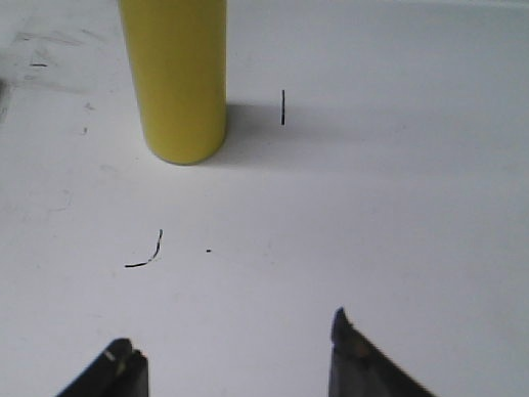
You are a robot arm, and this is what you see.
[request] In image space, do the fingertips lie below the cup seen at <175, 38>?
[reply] yes
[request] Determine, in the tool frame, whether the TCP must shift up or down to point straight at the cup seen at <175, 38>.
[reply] up
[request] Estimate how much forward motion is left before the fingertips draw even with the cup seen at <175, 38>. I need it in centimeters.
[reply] 20.0cm
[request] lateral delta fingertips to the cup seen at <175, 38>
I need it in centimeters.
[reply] 3.2cm to the left
